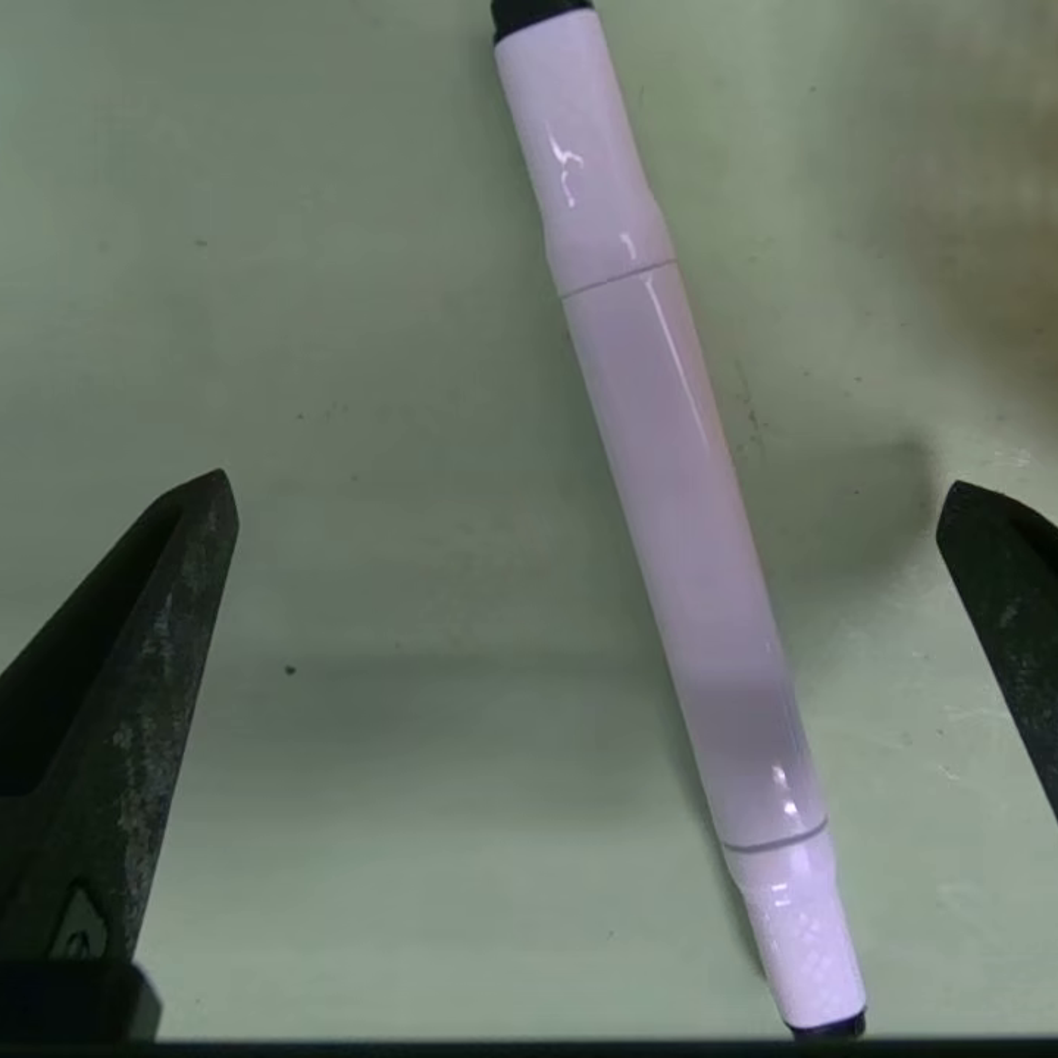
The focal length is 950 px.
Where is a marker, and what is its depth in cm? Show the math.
Location: (607, 237)
Endpoints: (628, 531), (740, 498)
Apparent size = √((740 − 628)² + (531 − 498)²) = 117 px
Real size ≈ 1.5 cm
Depth = focal length × real size / apparent size = 950 × 1.5 / 117 = 12.2 cm
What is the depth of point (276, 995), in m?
0.16
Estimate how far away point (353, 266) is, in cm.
13.3
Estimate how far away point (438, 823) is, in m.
0.15
